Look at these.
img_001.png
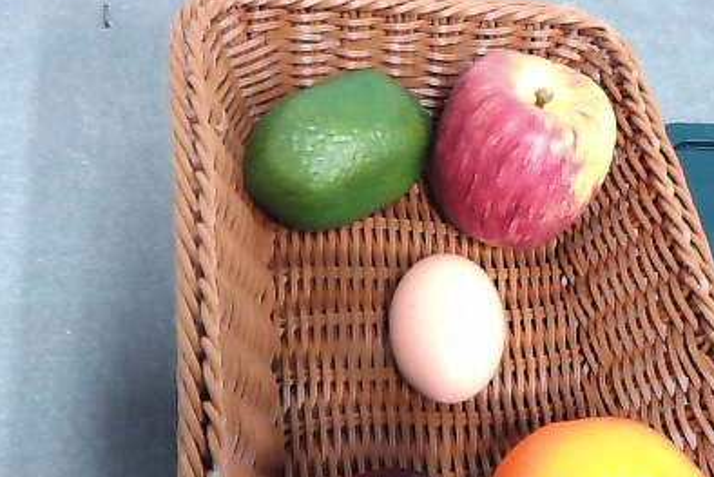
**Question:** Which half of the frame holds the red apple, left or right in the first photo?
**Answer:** Right

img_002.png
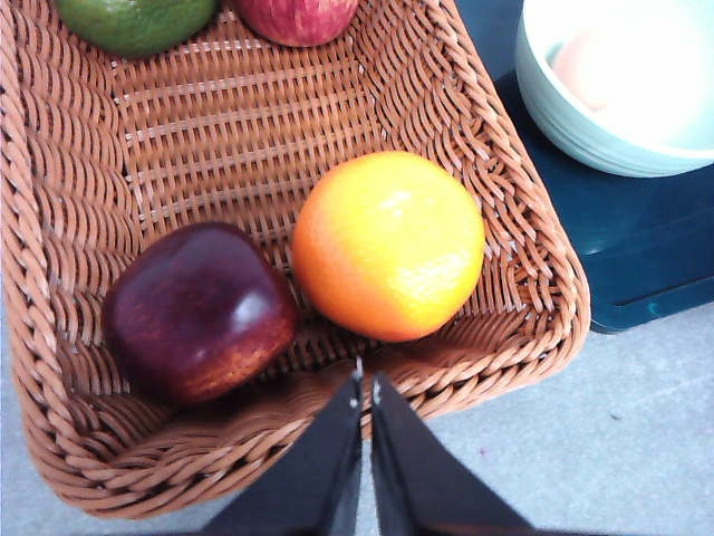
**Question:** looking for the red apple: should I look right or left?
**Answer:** Left

